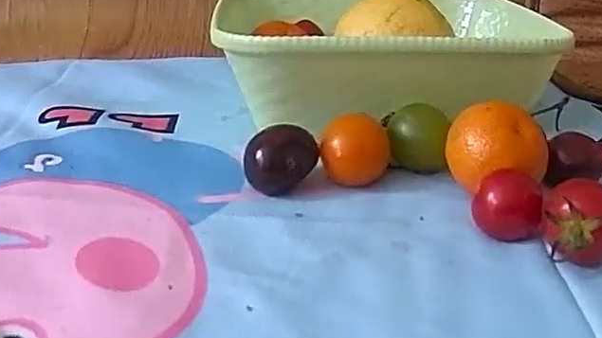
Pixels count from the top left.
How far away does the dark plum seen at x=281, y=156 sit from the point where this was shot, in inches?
About 10.6 inches.
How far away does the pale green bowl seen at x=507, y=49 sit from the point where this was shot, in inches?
About 11.4 inches.
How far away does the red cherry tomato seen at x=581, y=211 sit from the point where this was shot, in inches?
About 8.7 inches.
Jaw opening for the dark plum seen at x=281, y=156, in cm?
About 3.0 centimetres.
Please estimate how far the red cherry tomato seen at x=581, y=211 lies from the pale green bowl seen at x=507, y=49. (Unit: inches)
About 3.9 inches.
